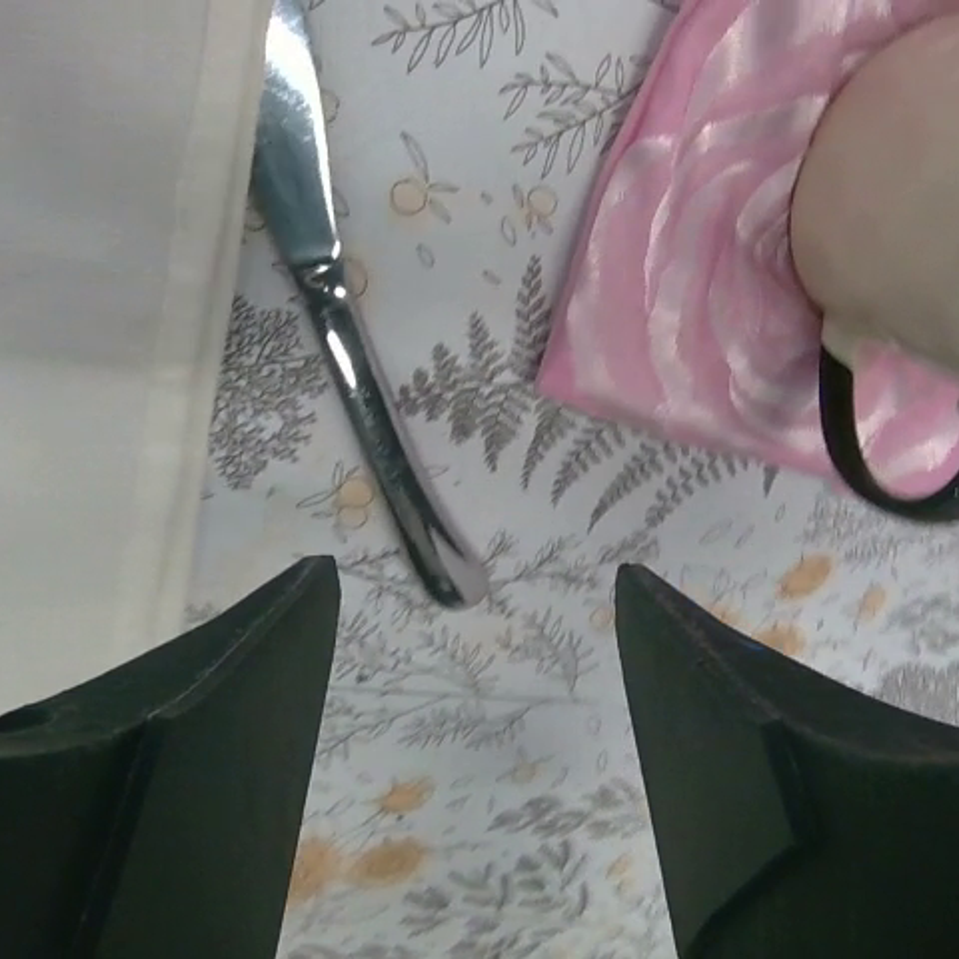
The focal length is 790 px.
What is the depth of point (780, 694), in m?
0.084
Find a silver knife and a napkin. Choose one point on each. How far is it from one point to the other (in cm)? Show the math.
Silver knife: pixel (288, 170), depth ≈ 17.1 cm
Napkin: pixel (52, 158), depth ≈ 15.5 cm
Difference in the image plane ≈ 4.4 cm
Depth difference = 17.1 - 15.5 = 1.6 cm
Total distance = √(difference in the image plane² + depth difference²) = √(4.4² + 1.6²) = 4.7 cm
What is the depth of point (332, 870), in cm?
29.7
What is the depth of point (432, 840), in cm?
30.8
